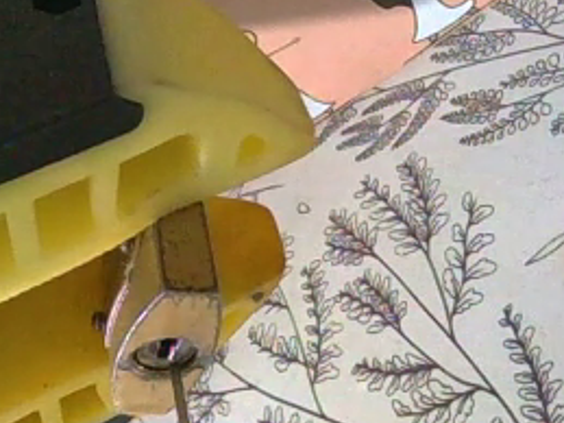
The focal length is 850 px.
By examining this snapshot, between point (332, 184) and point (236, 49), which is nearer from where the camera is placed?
point (236, 49)

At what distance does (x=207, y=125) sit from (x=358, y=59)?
91 millimetres

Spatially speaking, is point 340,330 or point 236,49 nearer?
point 236,49

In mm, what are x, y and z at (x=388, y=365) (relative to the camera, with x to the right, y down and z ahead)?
(19, 27, 156)

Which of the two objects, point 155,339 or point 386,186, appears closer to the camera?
point 155,339

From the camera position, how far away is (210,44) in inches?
4.17

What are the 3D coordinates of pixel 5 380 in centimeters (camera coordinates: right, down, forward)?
(-4.0, 2.4, 11.9)

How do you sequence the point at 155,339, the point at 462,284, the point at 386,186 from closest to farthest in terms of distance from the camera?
1. the point at 155,339
2. the point at 462,284
3. the point at 386,186

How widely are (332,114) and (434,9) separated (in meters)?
0.033

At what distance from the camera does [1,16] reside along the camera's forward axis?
0.094 metres

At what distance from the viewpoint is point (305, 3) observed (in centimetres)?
17.2

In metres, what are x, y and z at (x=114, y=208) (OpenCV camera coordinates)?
(-0.020, 0.000, 0.101)

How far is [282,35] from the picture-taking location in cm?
17.8

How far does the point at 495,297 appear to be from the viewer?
14.6 cm

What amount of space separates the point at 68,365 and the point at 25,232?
0.115 ft

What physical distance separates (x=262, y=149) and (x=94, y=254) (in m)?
0.026

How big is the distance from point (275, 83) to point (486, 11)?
7.6cm

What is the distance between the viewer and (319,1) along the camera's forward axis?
0.563 feet

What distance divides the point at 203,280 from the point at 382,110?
3.53 inches

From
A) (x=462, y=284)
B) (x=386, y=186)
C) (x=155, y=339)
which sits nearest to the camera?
(x=155, y=339)

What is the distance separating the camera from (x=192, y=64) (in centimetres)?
9.9

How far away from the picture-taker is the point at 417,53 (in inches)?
7.21

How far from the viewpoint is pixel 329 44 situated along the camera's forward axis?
0.181 meters
